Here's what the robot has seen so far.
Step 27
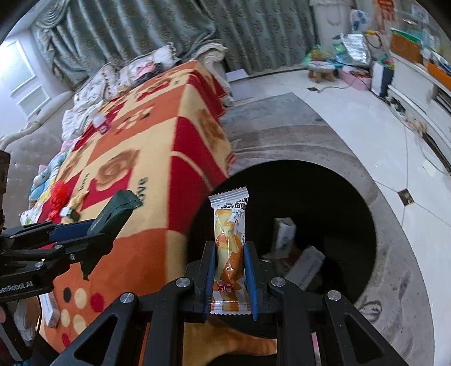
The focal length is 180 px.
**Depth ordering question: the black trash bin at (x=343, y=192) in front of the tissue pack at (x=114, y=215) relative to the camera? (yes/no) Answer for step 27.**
no

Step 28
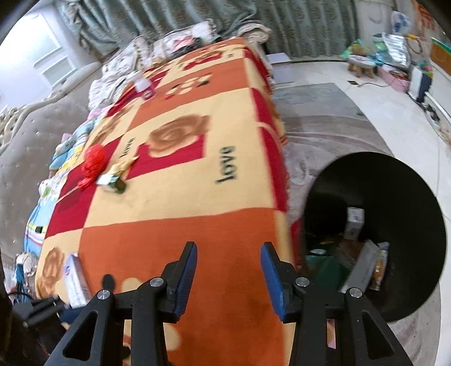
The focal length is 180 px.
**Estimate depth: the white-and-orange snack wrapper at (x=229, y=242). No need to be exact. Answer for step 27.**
About 4 inches.

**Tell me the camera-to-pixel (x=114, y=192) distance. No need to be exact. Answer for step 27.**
Pixel (x=114, y=192) sits about 11 inches away.

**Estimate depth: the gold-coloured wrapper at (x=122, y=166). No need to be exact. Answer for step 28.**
Close to 12 inches.

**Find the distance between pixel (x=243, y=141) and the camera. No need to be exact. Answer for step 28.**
Depth: 9 inches.

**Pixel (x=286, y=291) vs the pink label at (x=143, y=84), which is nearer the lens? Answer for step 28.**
Pixel (x=286, y=291) is closer.

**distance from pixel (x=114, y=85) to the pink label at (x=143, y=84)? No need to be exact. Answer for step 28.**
I get 54 inches.

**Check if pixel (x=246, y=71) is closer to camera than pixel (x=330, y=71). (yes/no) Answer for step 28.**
yes

